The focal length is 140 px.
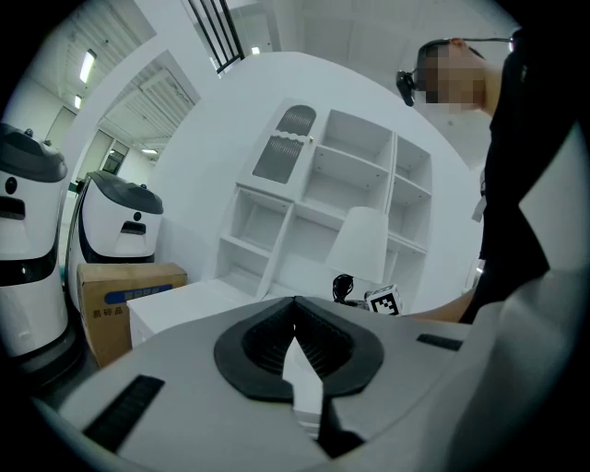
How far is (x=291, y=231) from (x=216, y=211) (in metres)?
0.546

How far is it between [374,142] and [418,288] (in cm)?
90.2

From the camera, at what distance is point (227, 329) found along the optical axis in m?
0.061

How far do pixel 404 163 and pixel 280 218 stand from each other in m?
0.959

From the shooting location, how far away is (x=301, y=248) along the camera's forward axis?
0.838 meters

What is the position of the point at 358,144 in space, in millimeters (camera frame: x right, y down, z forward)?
(439, -626, 824)

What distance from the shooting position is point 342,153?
616mm

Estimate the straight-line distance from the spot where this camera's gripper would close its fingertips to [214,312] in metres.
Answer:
0.489

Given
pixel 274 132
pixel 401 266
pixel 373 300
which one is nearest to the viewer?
pixel 373 300

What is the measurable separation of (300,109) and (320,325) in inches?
38.23

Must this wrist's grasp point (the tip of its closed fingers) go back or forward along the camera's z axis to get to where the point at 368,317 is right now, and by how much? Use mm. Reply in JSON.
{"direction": "back", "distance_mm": 37}

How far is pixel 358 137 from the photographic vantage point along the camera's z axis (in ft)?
2.532

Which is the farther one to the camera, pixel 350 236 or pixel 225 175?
pixel 225 175

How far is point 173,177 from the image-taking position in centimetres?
94.8

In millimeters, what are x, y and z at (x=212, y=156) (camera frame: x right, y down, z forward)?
(-666, -627, 940)

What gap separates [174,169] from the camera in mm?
961

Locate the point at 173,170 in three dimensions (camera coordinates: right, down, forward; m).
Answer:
(-1.104, -0.581, 0.960)

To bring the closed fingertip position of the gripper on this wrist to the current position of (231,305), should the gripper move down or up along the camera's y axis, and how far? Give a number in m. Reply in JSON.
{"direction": "down", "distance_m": 0.247}

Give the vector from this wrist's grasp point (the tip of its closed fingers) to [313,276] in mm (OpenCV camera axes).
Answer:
(105, 202, 703)

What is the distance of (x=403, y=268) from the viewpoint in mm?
686

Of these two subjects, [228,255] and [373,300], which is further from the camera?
[228,255]

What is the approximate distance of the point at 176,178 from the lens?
3.098ft

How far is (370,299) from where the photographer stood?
0.268m

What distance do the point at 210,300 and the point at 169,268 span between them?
0.505 meters

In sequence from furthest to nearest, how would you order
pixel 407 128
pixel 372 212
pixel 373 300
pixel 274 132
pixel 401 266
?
pixel 407 128
pixel 401 266
pixel 274 132
pixel 372 212
pixel 373 300

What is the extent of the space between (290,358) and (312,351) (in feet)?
1.305

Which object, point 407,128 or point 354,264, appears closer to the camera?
point 354,264
